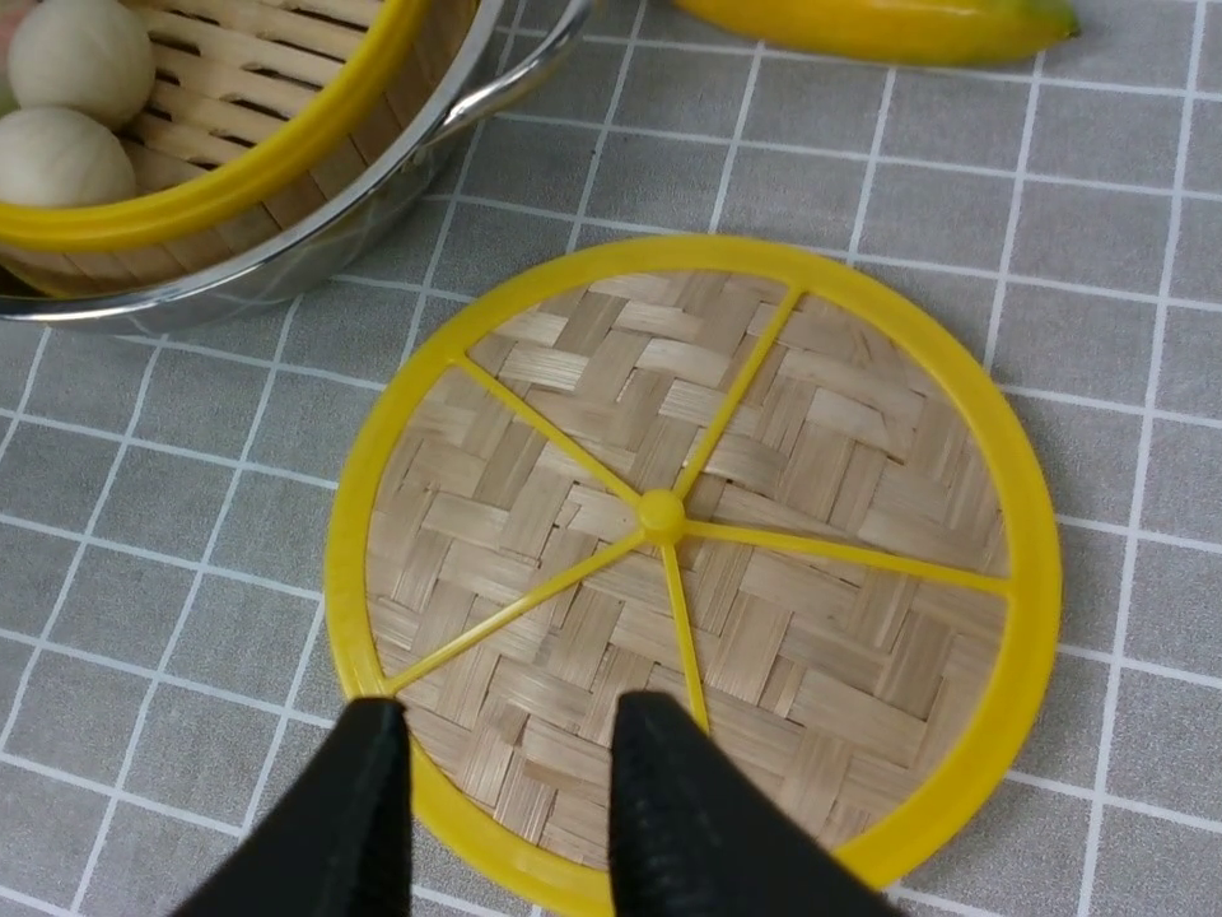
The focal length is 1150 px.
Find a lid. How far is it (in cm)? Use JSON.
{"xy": [688, 454], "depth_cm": 35.9}
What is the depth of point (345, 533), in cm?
38.8
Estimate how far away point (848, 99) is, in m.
0.42
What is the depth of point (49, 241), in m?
0.38
